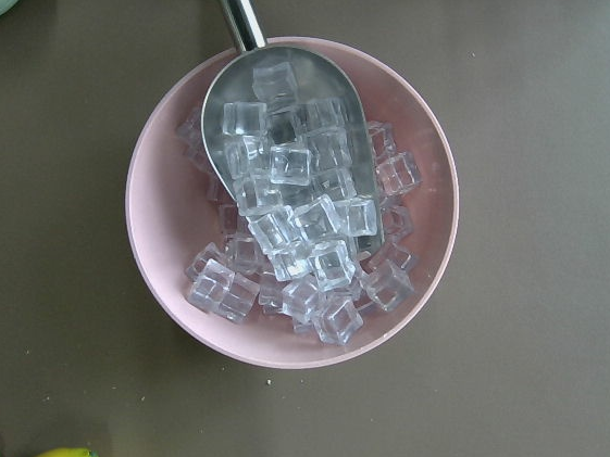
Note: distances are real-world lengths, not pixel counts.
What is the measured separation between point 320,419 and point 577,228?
0.251 m

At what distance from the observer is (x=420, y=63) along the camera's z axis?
400 millimetres

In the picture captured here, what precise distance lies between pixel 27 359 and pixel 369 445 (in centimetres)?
27.3

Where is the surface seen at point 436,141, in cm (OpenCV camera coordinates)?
(8.0, -5.3, 30.5)

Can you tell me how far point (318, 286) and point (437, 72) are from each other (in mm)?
209

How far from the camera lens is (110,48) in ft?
1.328

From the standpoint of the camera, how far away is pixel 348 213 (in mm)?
303

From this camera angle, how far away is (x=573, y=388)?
387 millimetres

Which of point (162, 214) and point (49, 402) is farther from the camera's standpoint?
point (49, 402)

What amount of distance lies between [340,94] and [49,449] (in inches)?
13.64

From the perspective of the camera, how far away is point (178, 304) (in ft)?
1.022

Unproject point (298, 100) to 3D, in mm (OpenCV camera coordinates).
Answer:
(-4, -79, 310)

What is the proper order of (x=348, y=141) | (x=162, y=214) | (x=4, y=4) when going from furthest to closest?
(x=4, y=4) → (x=162, y=214) → (x=348, y=141)

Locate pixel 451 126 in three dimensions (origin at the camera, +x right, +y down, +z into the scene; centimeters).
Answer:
(11.7, -8.1, 39.7)

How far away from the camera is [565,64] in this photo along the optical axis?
1.303 ft

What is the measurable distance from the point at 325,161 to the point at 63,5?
10.61 inches

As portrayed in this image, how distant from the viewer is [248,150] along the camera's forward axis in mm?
310

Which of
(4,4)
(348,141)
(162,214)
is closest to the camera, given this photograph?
(348,141)

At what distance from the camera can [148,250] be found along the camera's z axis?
1.017 ft

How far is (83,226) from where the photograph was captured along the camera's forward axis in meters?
0.399

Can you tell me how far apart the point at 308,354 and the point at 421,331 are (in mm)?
121

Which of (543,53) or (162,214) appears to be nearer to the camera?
(162,214)

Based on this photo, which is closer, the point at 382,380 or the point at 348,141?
the point at 348,141
